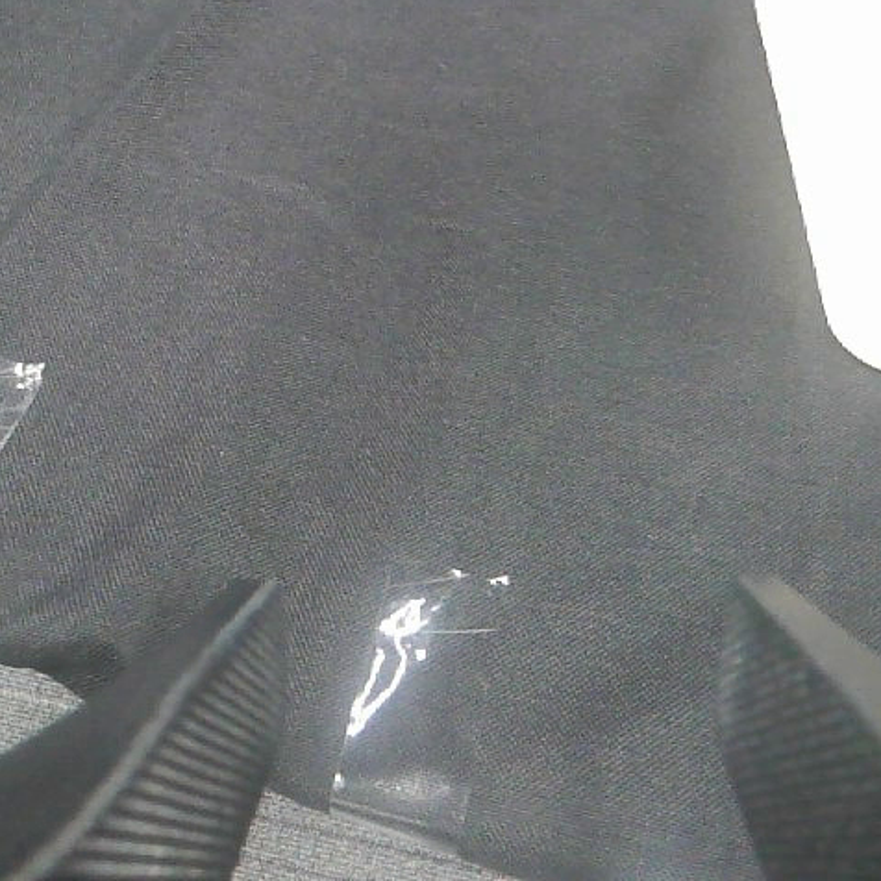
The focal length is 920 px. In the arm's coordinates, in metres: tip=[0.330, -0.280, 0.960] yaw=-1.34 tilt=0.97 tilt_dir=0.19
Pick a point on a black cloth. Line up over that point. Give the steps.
Black cloth: at (522, 271)
Where the gripper would land: below the picture
Gap right in the picture ≈ 0.030 m
Gap up in the picture ≈ 0.262 m
Picture right, in the arm's axes = (cos(yaw), sin(yaw)) = (cos(-1.34), sin(-1.34)) = (0.229, -0.973)
Picture up, in the arm's axes = (-sin(yaw), cos(yaw)) = (0.973, 0.229)
Move = gap right · picture right + gap up · picture up = 0.030 · (0.229, -0.973) + 0.262 · (0.973, 0.229) = (0.262, 0.031) m
Goal = tip + move = (0.330, -0.280) + (0.262, 0.031) = (0.592, -0.249) m
Distance to move = √(0.262² + 0.031²) = 0.264 m
Already lined up (within 0.02 m)? 0.264 ≥ 0.02, so no
